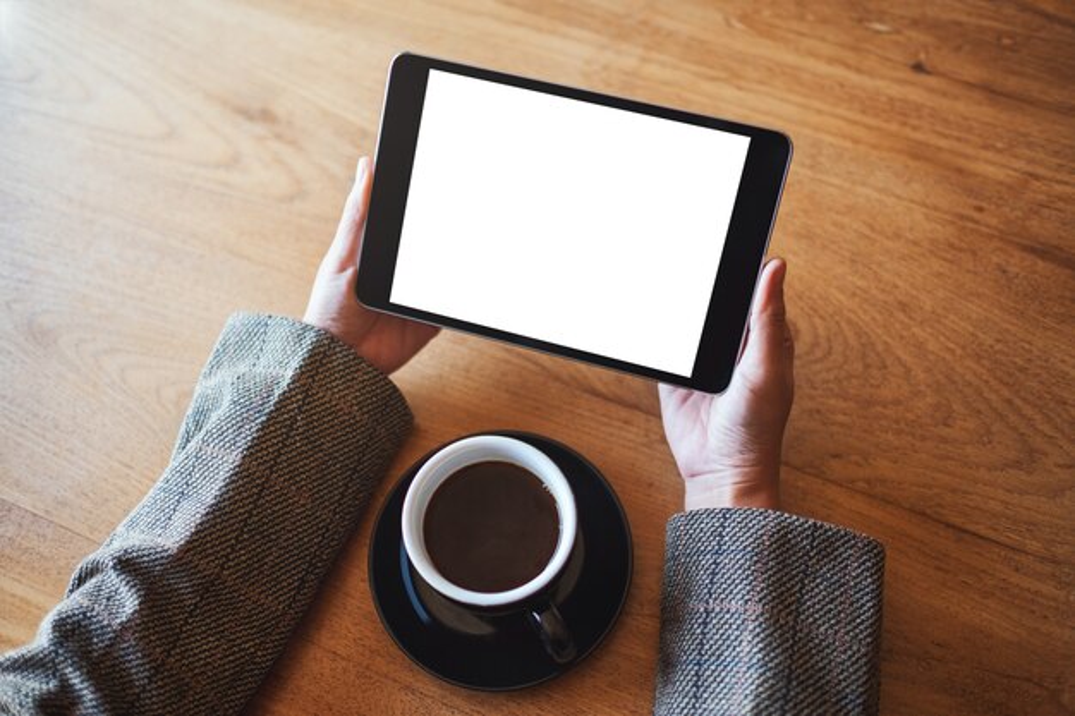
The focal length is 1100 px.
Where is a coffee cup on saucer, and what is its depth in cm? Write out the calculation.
Pixel: (495, 533)
Opposite edges: (447, 445), (567, 661)
Apparent span = sqrt((567 - 447)**2 + (661 - 445)**2) = 247 px
Real span ~ 12.5 cm
Depth = focal length * real span / apparent span = 1100 * 12.5 / 247 = 55.7 cm
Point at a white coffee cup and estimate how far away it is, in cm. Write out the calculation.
Pixel: (454, 466)
Opposite edges: (402, 526), (574, 500)
Apparent span = sqrt((574 - 402)**2 + (526 - 500)**2) = 174 px
Real span ~ 8.7 cm
Depth = focal length * real span / apparent span = 1100 * 8.7 / 174 = 55.0 cm
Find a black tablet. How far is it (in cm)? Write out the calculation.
Pixel: (570, 218)
Opposite edges: (375, 170), (759, 266)
Apparent span = sqrt((759 - 375)**2 + (266 - 170)**2) = 396 px
Real span ~ 21.0 cm
Depth = focal length * real span / apparent span = 1100 * 21.0 / 396 = 58.3 cm
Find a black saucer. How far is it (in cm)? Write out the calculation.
Pixel: (507, 634)
Opposite edges: (390, 634), (627, 545)
Apparent span = sqrt((627 - 390)**2 + (634 - 545)**2) = 253 px
Real span ~ 13.2 cm
Depth = focal length * real span / apparent span = 1100 * 13.2 / 253 = 57.4 cm
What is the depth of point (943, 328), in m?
0.639
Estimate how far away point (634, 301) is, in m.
0.589
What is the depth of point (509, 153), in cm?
58.0
